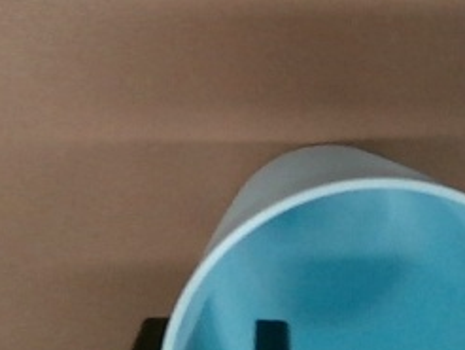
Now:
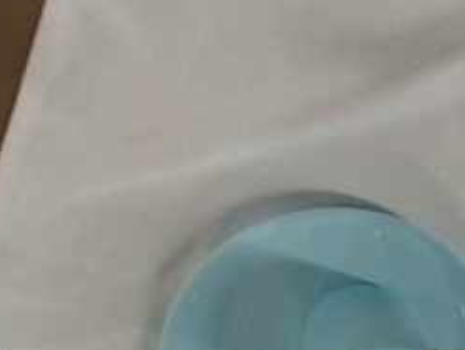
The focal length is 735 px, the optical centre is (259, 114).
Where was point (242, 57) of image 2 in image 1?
out of view
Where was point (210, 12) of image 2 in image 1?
out of view
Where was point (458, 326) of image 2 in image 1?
out of view
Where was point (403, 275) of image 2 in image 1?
out of view
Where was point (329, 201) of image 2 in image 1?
out of view
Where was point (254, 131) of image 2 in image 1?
out of view
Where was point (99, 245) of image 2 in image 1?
out of view
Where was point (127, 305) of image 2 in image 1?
out of view
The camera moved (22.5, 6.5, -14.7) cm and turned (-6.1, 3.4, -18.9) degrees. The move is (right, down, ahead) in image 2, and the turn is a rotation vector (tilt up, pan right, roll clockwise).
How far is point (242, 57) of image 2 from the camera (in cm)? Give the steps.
In image 1: out of view, so can't triangulate
Depth ≈ 37.5 cm
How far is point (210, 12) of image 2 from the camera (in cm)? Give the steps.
In image 1: out of view, so can't triangulate
Depth ≈ 36.9 cm
